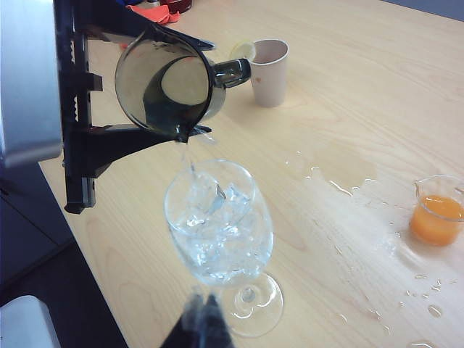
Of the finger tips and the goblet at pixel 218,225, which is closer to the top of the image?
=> the goblet at pixel 218,225
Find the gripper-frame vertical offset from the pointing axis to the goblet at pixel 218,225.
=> 7.8 centimeters down
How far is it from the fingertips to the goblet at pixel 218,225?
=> 14.6 centimeters
